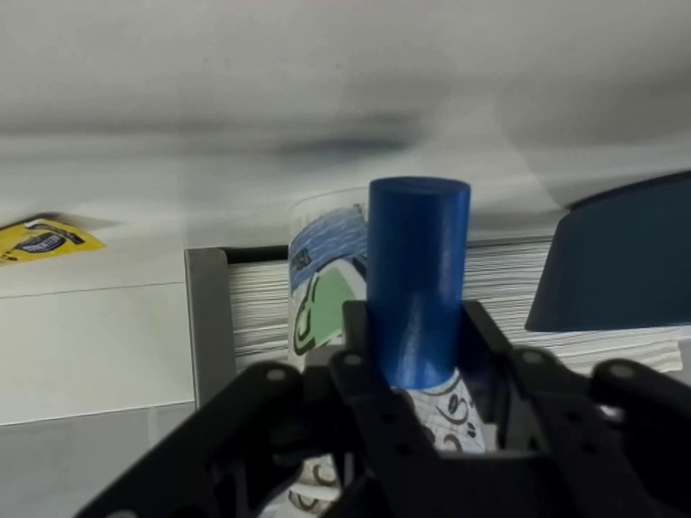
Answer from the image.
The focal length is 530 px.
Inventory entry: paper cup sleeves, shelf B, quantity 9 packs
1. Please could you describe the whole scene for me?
A black gripper reaches up from the bottom of the view, with a smooth, upright cylinder between its fingers. Behind it are printed, cup-like items and a grey holder filled with thin white layers, all against a pale surface. A small, bright wrapper lies on the left, and a dark, flat-sided object sits on the right.
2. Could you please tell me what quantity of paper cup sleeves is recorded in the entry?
9 packs
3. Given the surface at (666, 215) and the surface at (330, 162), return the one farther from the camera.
The surface at (666, 215).
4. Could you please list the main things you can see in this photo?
There is a blue cylinder, a black gripper, printed paper cups or sleeves, a yellow packet, a stack of thin white sheets in a grey holder, and a dark blue-grey object.
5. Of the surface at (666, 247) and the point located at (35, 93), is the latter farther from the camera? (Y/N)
N.
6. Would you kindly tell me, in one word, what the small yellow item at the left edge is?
Packet
